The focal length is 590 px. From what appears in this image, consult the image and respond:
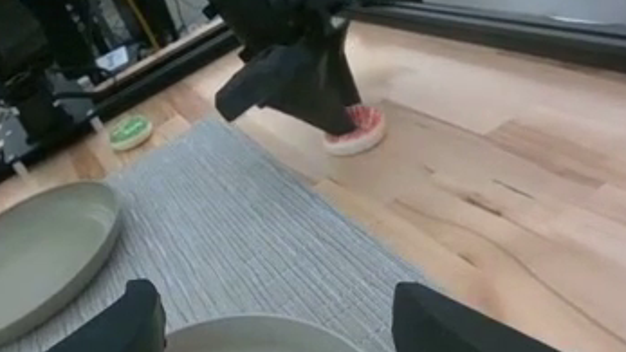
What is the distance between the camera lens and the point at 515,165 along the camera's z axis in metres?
0.38

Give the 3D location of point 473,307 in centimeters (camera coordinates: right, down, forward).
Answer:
(7.7, 6.5, 29.7)

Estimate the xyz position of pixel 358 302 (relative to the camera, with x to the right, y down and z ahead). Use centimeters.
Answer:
(2.3, 6.8, 32.0)

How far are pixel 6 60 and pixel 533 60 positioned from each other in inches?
20.40

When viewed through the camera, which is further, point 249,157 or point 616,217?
point 249,157

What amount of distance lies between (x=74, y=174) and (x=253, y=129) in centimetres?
21.6

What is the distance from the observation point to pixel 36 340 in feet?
1.22

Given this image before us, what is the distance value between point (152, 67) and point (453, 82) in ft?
1.40

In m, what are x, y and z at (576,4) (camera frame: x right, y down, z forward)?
(1.013, -0.667, 2.496)

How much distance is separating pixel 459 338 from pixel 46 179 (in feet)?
2.05

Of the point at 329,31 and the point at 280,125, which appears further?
the point at 280,125

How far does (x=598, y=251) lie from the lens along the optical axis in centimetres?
30.3

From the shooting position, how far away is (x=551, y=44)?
18.28 inches

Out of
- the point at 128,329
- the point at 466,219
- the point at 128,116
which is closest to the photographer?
the point at 128,329

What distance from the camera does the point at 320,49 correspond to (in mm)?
422

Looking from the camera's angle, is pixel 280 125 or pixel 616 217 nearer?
pixel 616 217

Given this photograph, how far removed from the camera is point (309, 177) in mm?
441

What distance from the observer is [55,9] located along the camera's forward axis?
1150 mm

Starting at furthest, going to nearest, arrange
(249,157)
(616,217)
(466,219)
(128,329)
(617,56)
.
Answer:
1. (249,157)
2. (617,56)
3. (466,219)
4. (616,217)
5. (128,329)

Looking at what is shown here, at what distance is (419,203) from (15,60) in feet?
1.58

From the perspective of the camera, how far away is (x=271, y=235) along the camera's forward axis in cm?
39.5

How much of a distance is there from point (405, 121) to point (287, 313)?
0.20 meters

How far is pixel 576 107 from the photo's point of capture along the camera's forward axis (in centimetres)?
40.8
